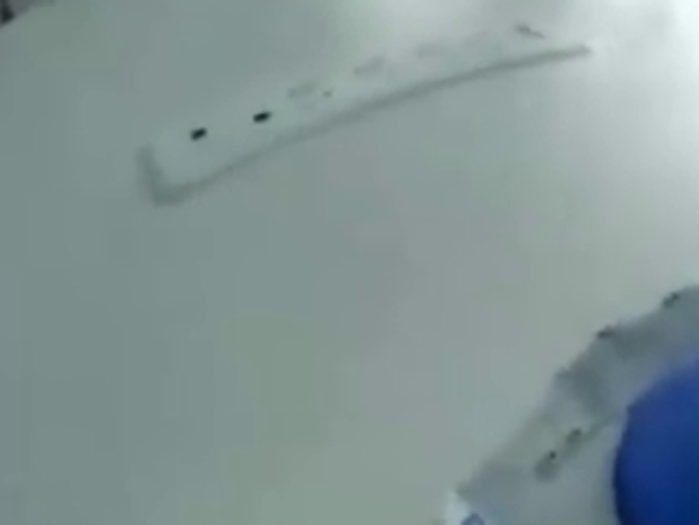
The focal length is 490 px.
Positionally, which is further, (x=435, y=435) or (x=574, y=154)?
(x=574, y=154)

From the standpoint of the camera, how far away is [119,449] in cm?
14.9

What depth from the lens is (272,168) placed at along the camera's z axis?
227 millimetres

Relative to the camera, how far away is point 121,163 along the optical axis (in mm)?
244

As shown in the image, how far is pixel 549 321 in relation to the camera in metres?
0.166

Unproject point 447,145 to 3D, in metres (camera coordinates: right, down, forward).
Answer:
(0.044, -0.057, 0.230)

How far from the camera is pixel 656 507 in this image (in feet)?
0.354

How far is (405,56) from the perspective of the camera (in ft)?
0.949

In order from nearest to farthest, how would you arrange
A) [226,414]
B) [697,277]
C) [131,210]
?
[226,414]
[697,277]
[131,210]

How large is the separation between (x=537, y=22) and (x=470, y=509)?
350 mm

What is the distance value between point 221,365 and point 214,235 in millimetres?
61

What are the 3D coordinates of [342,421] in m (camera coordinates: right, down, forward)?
(-0.003, 0.049, 0.149)

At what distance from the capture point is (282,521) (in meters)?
0.131

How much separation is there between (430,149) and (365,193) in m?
0.042

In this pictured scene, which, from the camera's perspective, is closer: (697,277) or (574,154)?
(697,277)

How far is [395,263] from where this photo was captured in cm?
18.6

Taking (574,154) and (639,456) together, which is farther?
(574,154)

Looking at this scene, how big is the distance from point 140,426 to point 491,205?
16.2cm

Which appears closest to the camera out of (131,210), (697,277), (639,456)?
(639,456)

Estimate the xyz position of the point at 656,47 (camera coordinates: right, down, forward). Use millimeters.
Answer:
(232, -191, 323)

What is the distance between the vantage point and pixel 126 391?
0.163 meters

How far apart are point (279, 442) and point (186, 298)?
0.070 m

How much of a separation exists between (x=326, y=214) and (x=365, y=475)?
10.7 cm
